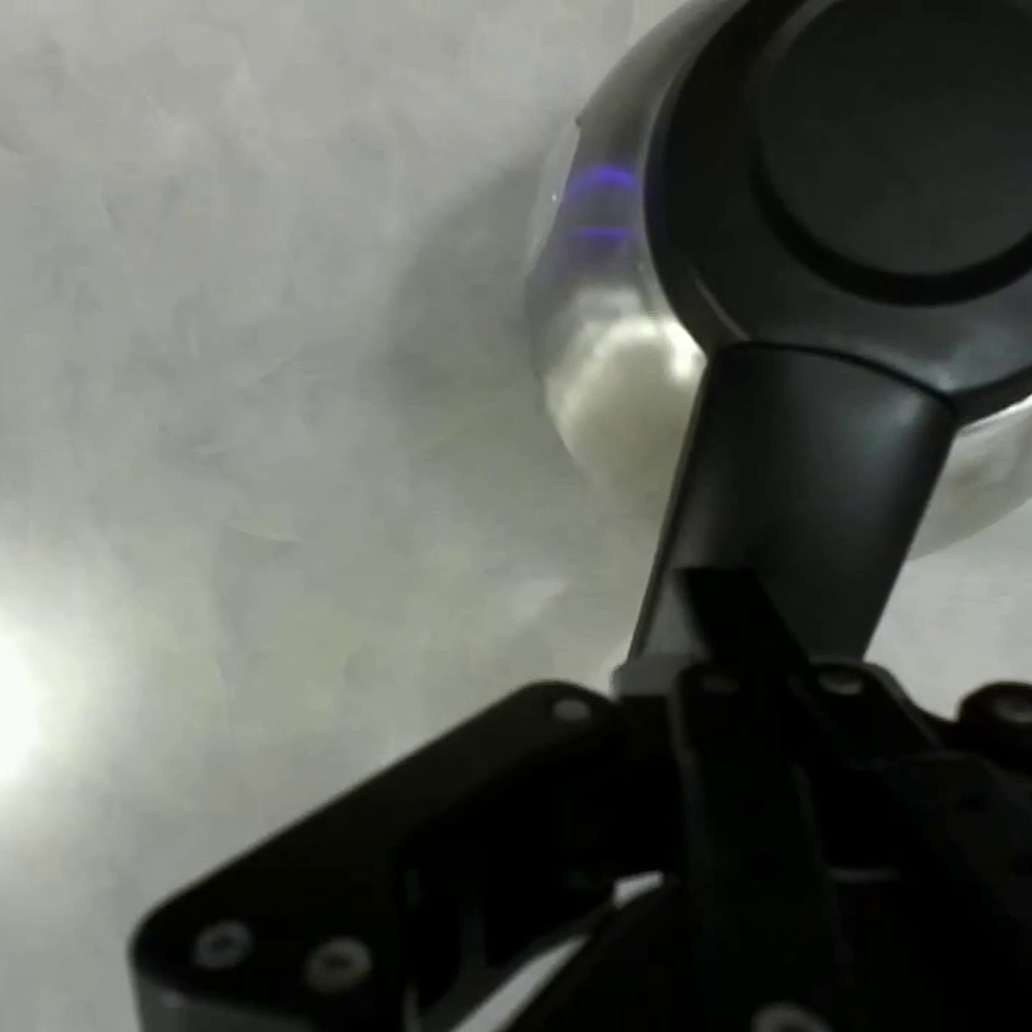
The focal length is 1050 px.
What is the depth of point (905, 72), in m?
0.177
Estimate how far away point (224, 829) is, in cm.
43.8
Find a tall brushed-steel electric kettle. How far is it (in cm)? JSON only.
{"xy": [849, 255], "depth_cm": 17.6}
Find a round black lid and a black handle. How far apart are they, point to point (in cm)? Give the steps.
Round black lid: at (906, 169), depth: about 17.6 cm
Black handle: at (823, 435), depth: about 17.5 cm
Gap across the image: about 4.7 cm
Depth gap = 17.6 - 17.5 = 0.1 cm
Straight-line distance = sqrt(gap across the image^2 + depth gap^2) = sqrt(4.7^2 + 0.1^2) = 4.7 cm
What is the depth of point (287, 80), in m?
0.406
